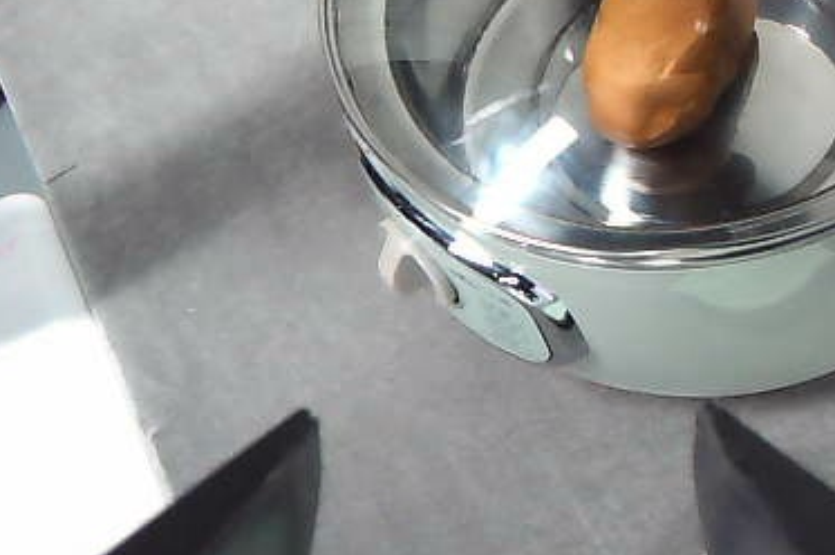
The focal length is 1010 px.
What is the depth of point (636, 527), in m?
0.382
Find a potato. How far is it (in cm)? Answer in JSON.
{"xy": [670, 39], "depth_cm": 35.9}
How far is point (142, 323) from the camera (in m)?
0.480
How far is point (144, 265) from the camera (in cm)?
49.6
